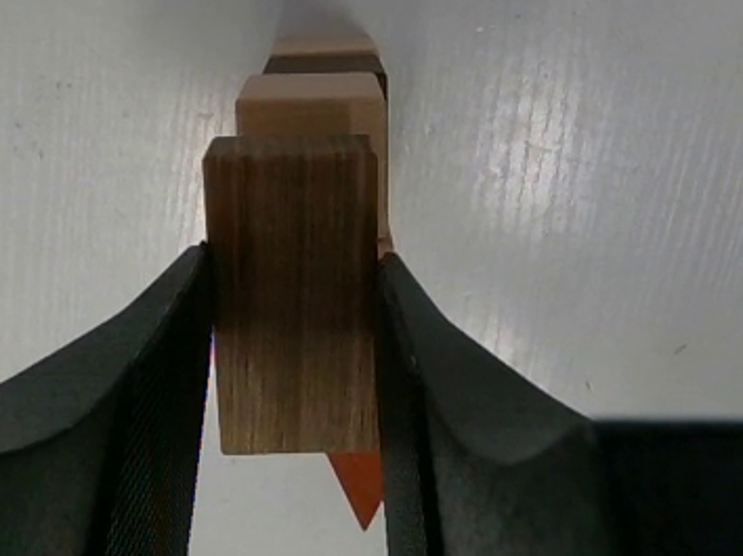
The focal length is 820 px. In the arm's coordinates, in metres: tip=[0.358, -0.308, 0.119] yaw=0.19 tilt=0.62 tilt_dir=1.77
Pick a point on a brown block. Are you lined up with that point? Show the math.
Brown block: pixel (290, 200)
Spot straight below the gripper: (293, 266)
Gap right in the picture ≈ 0.000 m
Gap up in the picture ≈ 0.013 m
Picture right, in the arm's axes = (cos(yaw), sin(yaw)) = (cos(0.19), sin(0.19)) = (0.982, 0.189)
Picture up, in the arm's axes = (-sin(yaw), cos(yaw)) = (-0.189, 0.982)
Move = gap right × picture right + gap up × picture up = 0.000 × (0.982, 0.189) + 0.013 × (-0.189, 0.982) = (-0.002, 0.013) m
Target = tip + move = (0.358, -0.308) + (-0.002, 0.013) = (0.356, -0.295) m
Distance to move = √((-0.002)² + 0.013²) = 0.013 m
Lined up (within 0.02 m)? 0.013 < 0.02, so yes
